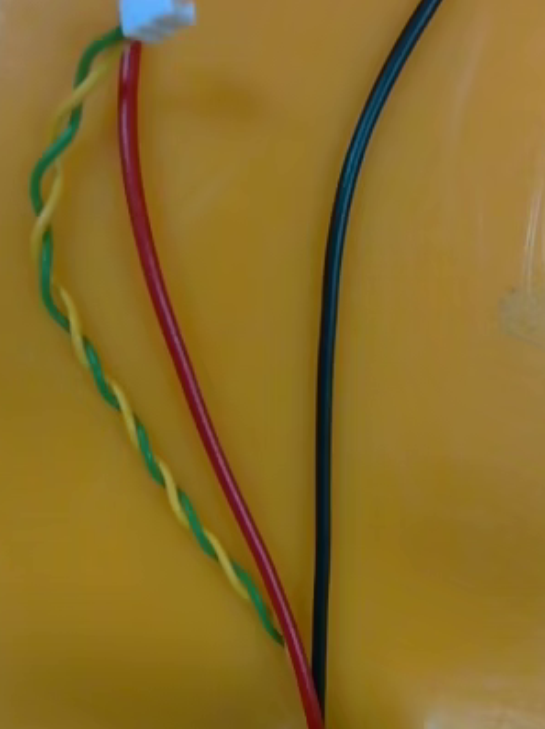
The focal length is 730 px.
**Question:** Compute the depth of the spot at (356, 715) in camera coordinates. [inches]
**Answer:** 3.6

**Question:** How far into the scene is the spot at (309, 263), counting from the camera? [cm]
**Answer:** 8.4

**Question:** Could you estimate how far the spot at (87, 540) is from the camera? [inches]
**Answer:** 3.5

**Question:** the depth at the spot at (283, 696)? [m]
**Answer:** 0.092

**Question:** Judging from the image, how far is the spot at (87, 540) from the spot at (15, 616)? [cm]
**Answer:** 1.4

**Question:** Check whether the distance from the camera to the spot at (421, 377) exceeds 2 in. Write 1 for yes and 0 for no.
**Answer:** 1

